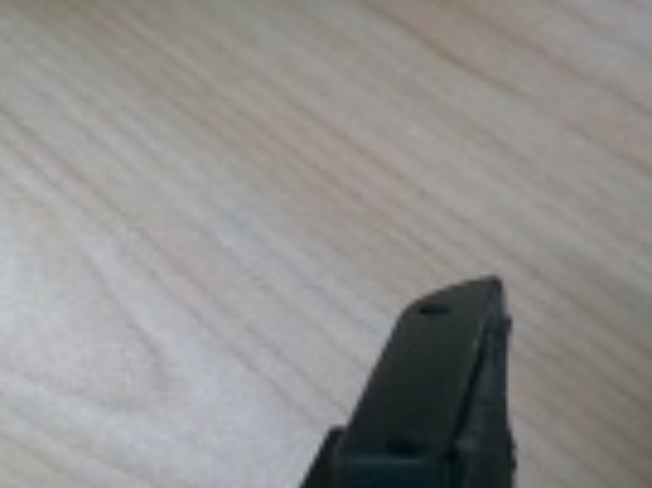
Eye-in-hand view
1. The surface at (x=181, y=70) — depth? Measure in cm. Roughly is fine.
15 cm
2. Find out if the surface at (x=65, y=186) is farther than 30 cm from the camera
no
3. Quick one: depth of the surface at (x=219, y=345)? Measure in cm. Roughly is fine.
14 cm
